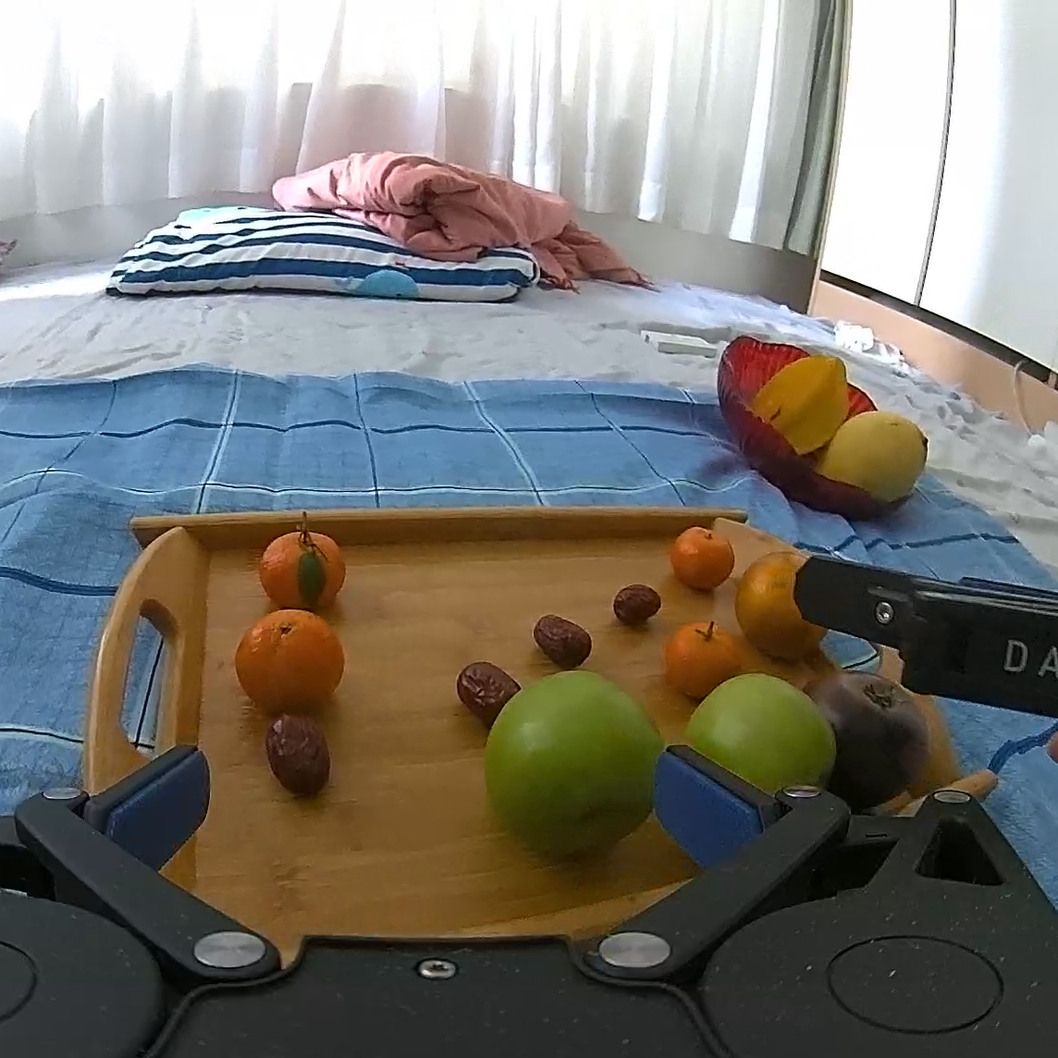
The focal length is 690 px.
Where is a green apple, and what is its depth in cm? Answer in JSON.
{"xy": [574, 764], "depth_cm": 19.8}
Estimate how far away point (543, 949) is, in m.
0.061
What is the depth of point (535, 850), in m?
0.217
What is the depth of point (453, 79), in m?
1.299
